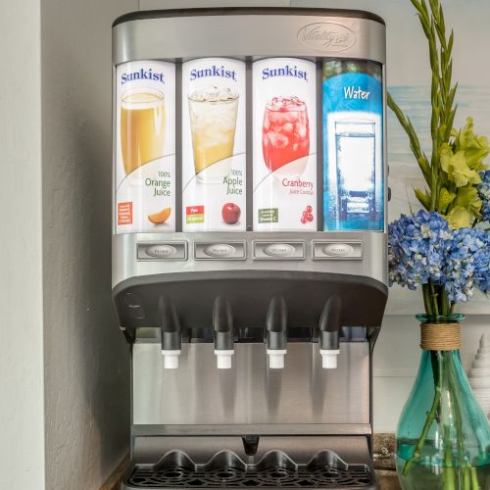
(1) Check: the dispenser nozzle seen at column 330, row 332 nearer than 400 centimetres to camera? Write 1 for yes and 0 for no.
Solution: 1
